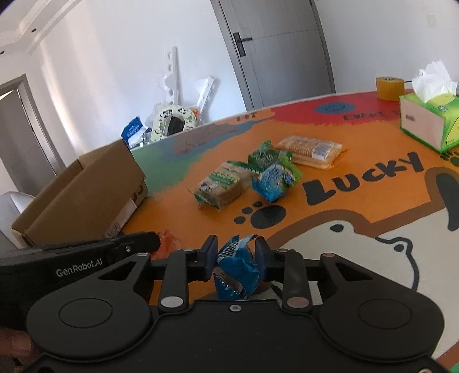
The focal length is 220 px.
The longest side of the green packet at pixel <228, 180> is approximately 0.075 metres.
From the lens, the yellow tape roll at pixel <389, 87> is about 0.361 metres away.
Of the two, the blue snack packet at pixel <236, 275> and the green packet at pixel <228, 180>, the one nearest the camera is the blue snack packet.
The Euclidean distance from the blue snack packet at pixel <236, 275> to the green packet at pixel <228, 180> measures 0.149 metres.
